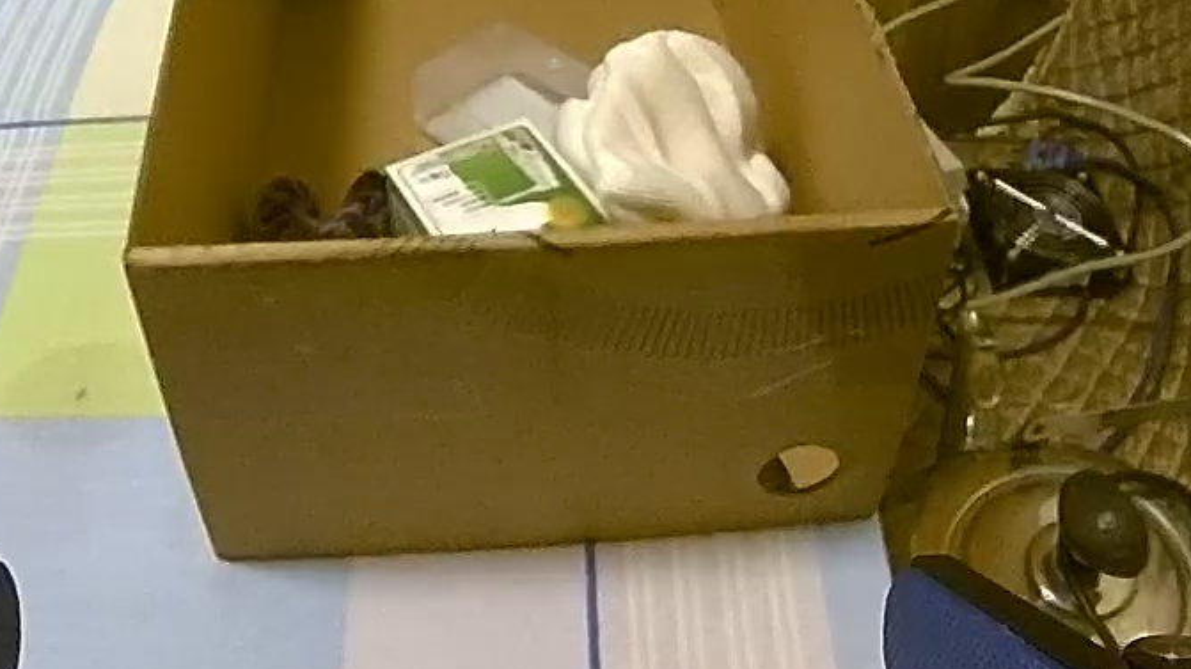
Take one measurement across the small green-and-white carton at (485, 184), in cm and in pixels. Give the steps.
Physical span: about 6.0 cm
Opposite edges: (391, 200), (570, 171)
Span in the image = sqrt((570 - 391)^2 + (200 - 171)^2) = 181 px
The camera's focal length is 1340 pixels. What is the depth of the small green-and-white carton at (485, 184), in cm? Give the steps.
Distance from the camera = focal length * physical span / span in the image = 1340 * 6.0 / 181 = 44.4 cm
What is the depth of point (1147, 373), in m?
0.85
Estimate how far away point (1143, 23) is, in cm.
87.8
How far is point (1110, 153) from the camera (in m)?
0.92
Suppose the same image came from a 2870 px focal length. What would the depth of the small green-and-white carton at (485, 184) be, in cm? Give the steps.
Distance from the camera = focal length * physical span / span in the image = 2870 * 6.0 / 181 = 95.1 cm
